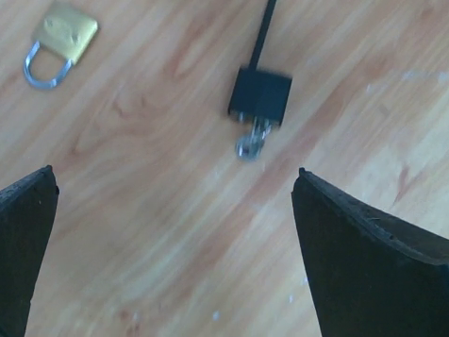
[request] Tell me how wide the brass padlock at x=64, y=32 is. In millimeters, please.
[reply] Close to 35 millimeters.
